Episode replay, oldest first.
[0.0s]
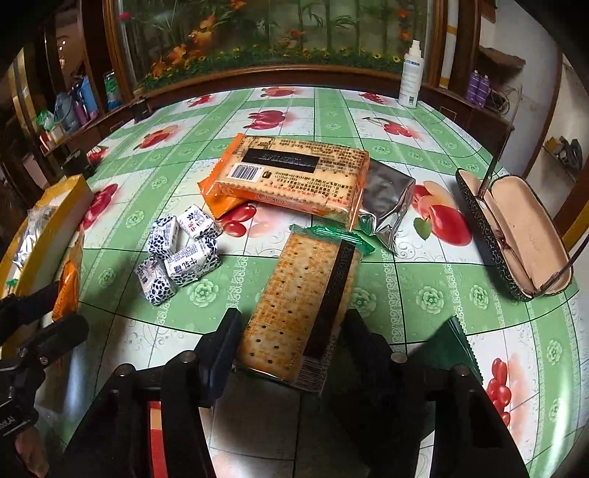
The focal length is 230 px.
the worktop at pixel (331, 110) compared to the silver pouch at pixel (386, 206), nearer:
the silver pouch
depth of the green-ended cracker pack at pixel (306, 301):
11.4 centimetres
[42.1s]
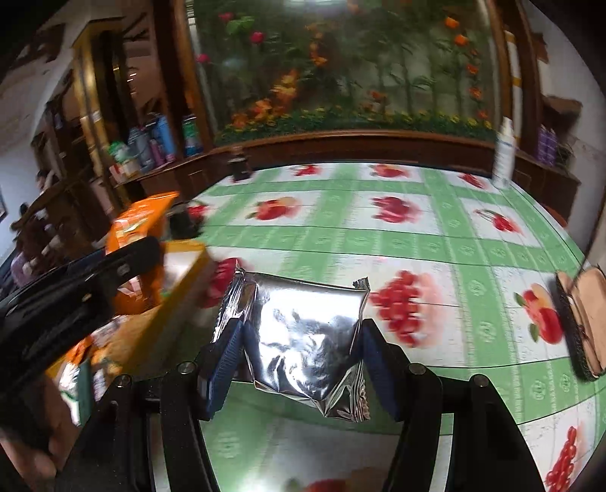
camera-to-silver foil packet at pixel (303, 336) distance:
10.3 centimetres
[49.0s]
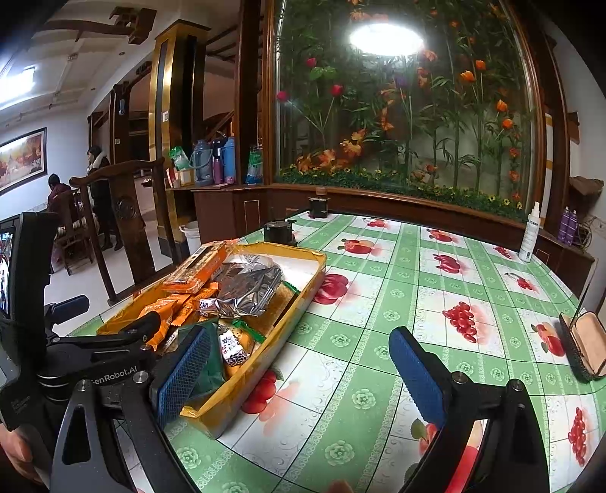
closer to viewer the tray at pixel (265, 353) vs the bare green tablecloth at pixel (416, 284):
the tray
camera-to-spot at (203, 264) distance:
29.0 centimetres
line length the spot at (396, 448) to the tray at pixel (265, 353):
14.2 centimetres
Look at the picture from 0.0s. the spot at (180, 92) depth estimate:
90.0 centimetres
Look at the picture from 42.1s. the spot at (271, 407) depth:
15.3 centimetres
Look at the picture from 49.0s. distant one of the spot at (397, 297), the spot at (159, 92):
the spot at (159, 92)
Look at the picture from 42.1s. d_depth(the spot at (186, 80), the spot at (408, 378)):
91.5 centimetres
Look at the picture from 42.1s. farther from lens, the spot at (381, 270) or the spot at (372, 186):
the spot at (372, 186)
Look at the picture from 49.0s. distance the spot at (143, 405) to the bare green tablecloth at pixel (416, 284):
39.0 centimetres
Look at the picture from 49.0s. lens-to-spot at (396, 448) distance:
12.9 centimetres
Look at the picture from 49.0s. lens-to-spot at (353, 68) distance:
100.8 centimetres
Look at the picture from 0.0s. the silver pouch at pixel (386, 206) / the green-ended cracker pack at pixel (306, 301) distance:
9.2 centimetres
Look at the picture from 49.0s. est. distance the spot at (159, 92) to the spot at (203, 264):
236.4 centimetres
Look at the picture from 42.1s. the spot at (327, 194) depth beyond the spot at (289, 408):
26.9 centimetres
